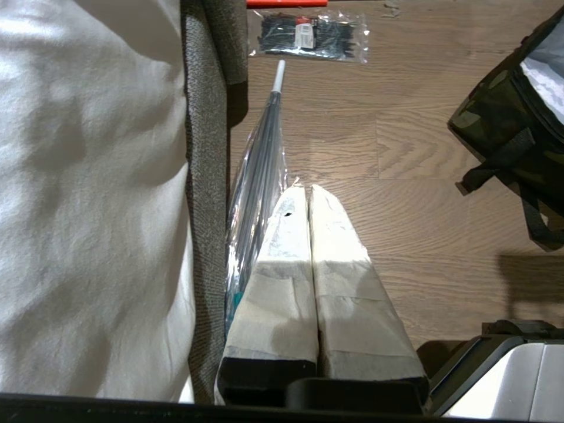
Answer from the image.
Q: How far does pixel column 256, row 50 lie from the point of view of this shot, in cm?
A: 66.8 centimetres
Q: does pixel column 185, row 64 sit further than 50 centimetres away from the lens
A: No
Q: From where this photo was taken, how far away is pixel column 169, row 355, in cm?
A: 26.3 centimetres
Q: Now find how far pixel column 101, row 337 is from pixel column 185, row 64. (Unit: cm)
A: 24.9 centimetres
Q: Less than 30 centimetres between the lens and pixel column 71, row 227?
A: Yes
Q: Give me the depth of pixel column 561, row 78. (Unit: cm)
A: 58.5 centimetres
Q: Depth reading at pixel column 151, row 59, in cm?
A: 25.5 centimetres
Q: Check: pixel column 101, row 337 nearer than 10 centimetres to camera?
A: No
